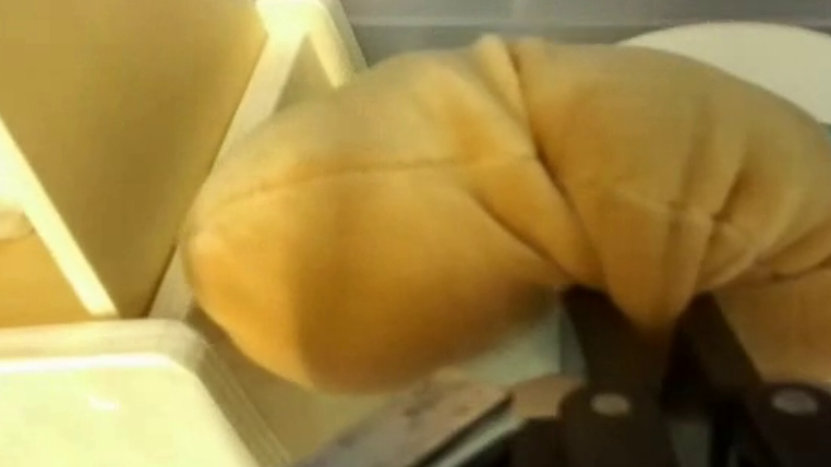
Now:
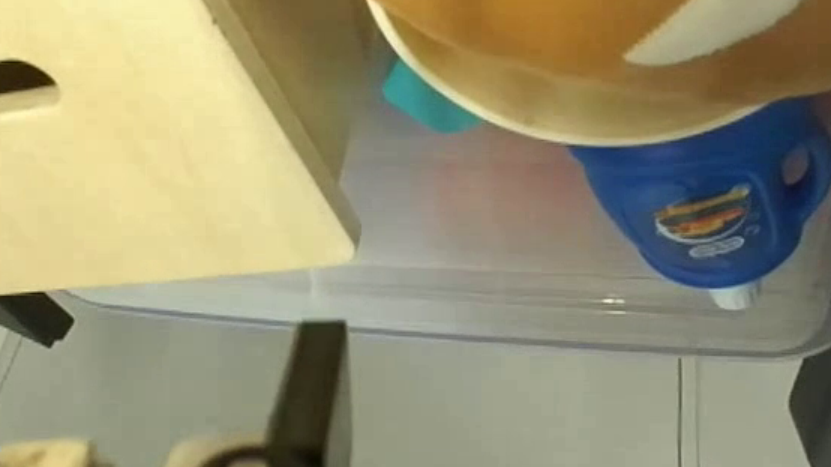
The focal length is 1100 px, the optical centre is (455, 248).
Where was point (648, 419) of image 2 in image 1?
out of view
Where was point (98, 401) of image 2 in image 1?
out of view
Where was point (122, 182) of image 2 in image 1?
out of view
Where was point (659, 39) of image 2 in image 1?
out of view
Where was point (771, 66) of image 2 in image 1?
out of view
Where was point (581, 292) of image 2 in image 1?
out of view
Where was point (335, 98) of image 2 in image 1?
out of view
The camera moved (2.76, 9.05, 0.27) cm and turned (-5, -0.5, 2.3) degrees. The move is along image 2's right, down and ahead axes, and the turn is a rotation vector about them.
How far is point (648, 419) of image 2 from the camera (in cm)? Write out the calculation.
In image 1: out of view, so can't triangulate
Depth ≈ 142.9 cm
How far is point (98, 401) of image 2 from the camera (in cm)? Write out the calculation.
In image 1: out of view, so can't triangulate
Depth ≈ 140.0 cm
